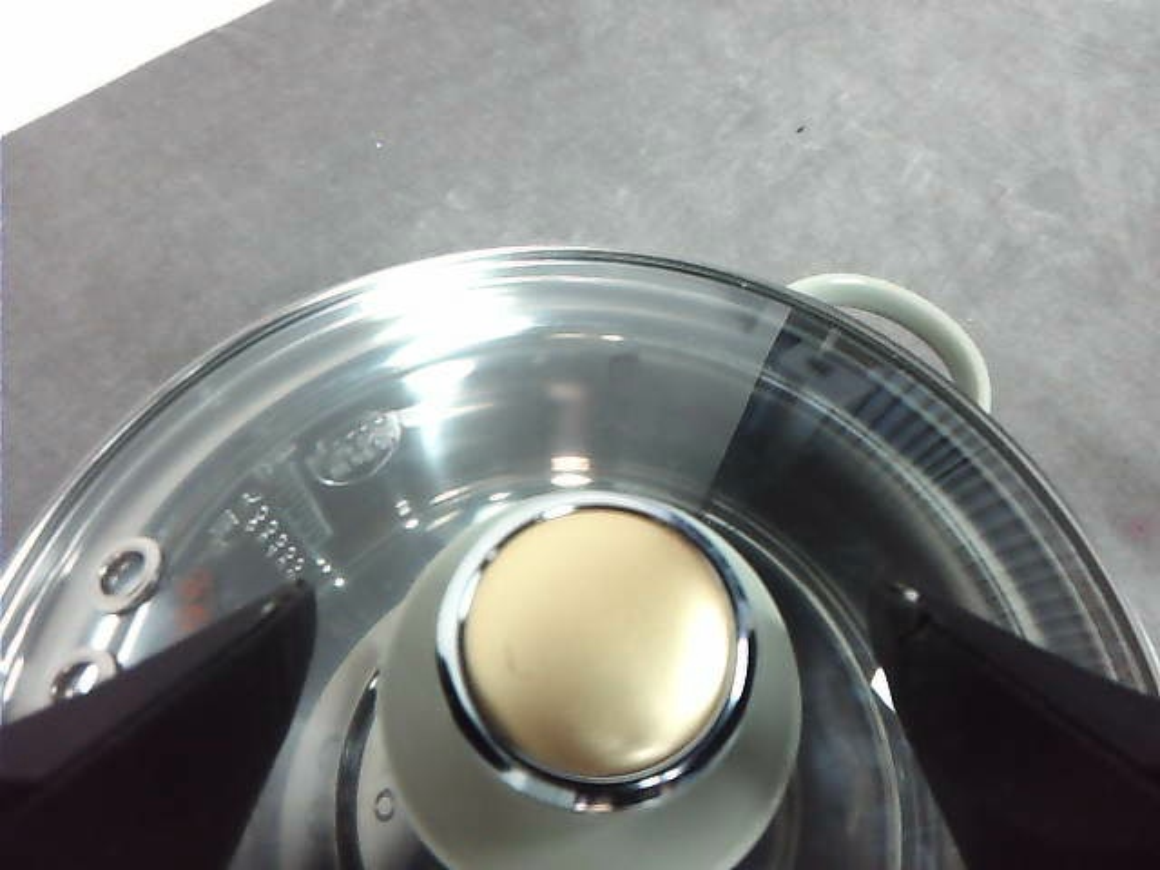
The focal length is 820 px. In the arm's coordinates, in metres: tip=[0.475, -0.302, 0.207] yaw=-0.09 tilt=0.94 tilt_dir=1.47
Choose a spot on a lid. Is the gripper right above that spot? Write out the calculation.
Lid: pixel (432, 394)
Spot straight below the gripper: (592, 602)
Error right in the picture: about -0.041 m
Error up in the picture: about 0.076 m
Picture right, in the arm's axes = (cos(yaw), sin(yaw)) = (cos(-0.09), sin(-0.09)) = (0.996, -0.090)
Picture up, in the arm's axes = (-sin(yaw), cos(yaw)) = (0.090, 0.996)
Move = error right * picture right + error up * picture up = -0.041 * (0.996, -0.090) + 0.076 * (0.090, 0.996) = (-0.034, 0.079) m
Target = tip + move = (0.475, -0.302) + (-0.034, 0.079) = (0.441, -0.223) m
Length of the move = sqrt((-0.034)^2 + 0.079^2) = 0.086 m
Lined up (within 0.02 m)? 0.086 >= 0.02, so no
